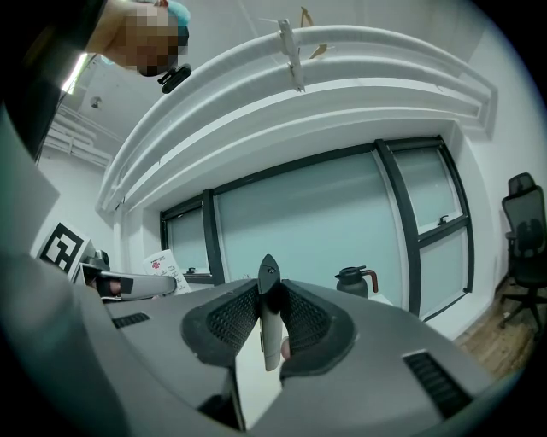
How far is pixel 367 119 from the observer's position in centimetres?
61.8

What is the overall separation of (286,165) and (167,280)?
1.10 meters

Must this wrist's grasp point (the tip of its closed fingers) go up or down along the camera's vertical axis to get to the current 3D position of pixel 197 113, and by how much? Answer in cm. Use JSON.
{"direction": "up", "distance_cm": 71.5}

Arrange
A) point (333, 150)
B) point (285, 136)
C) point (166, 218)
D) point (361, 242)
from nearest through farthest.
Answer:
point (285, 136) < point (361, 242) < point (333, 150) < point (166, 218)

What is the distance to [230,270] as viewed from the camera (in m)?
1.16

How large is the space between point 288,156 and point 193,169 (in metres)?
0.84

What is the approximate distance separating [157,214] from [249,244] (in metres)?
1.50

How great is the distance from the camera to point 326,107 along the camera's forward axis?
0.72 m

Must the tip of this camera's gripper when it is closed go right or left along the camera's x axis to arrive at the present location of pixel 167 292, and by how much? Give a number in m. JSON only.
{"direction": "left", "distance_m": 0.136}

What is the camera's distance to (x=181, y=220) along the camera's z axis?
1.44 m

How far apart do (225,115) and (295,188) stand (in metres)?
0.77

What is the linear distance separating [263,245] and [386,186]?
3.769 ft

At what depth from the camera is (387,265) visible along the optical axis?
0.77m

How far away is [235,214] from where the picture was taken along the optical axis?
3.992 feet

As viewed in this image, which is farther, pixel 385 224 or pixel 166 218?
pixel 166 218

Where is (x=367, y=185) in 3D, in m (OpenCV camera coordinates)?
(0.768, -0.255, 0.899)

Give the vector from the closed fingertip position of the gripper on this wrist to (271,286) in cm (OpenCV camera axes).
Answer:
(0.6, -0.3, -2.0)

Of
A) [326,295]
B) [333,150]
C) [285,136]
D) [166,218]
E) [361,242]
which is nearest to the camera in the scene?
[326,295]

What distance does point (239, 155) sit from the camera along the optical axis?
0.87 m

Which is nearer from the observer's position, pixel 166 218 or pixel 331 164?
pixel 331 164

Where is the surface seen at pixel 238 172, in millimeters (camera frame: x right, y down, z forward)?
(-301, -390, 1086)

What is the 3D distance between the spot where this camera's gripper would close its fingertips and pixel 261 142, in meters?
0.93

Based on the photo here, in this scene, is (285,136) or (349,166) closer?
(285,136)

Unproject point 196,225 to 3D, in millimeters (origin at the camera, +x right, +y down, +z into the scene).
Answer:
(-875, 103, 1341)

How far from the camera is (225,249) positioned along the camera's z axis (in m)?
1.21

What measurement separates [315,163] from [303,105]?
0.47 m

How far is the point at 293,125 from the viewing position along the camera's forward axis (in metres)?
0.77
